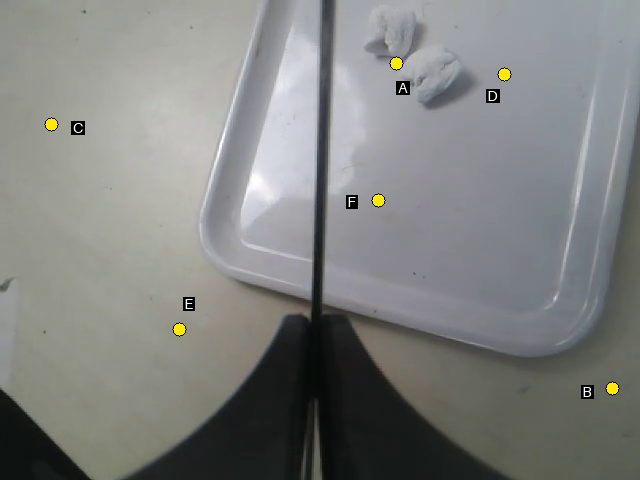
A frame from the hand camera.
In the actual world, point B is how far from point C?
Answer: It's about 33.4 cm.
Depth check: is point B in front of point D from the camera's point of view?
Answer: Yes
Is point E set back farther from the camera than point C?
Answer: No
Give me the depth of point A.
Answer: 25.1 cm from the camera.
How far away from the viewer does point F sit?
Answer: The camera is 24.0 cm from point F.
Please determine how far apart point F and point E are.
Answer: My estimate is 12.4 cm.
